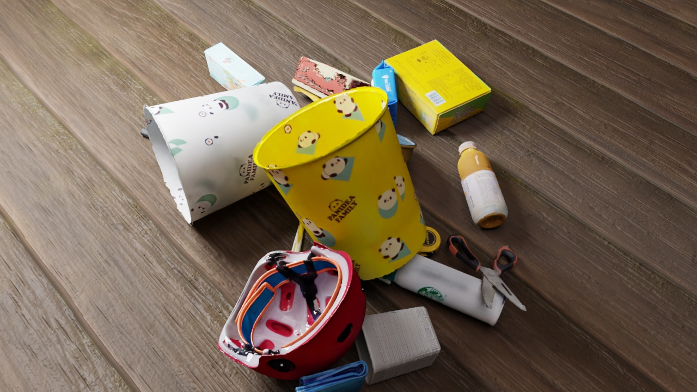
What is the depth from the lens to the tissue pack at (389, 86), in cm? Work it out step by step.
Opposite edges: (387, 64), (395, 126)
Actual span across the view: about 13.9 cm
Span in pixels = sqrt((395 - 387)^2 + (126 - 64)^2) = 63 px
Focal length: about 500 px
Distance = focal length * actual span / span in pixels = 500 * 13.9 / 63 = 110.3 cm
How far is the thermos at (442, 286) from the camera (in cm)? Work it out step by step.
Opposite edges: (396, 269), (501, 312)
Actual span across the view: about 19.8 cm
Span in pixels = sqrt((501 - 396)^2 + (312 - 269)^2) = 113 px
Distance = focal length * actual span / span in pixels = 500 * 19.8 / 113 = 87.6 cm
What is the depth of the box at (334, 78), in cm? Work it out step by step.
Opposite edges: (302, 56), (370, 86)
Actual span across the view: about 16.5 cm
Span in pixels = sqrt((370 - 302)^2 + (86 - 56)^2) = 74 px
Distance = focal length * actual span / span in pixels = 500 * 16.5 / 74 = 111.5 cm
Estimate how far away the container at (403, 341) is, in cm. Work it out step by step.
Opposite edges: (358, 354), (434, 330)
Actual span across the view: about 12.8 cm
Span in pixels = sqrt((434 - 358)^2 + (354 - 330)^2) = 80 px
Distance = focal length * actual span / span in pixels = 500 * 12.8 / 80 = 80.0 cm
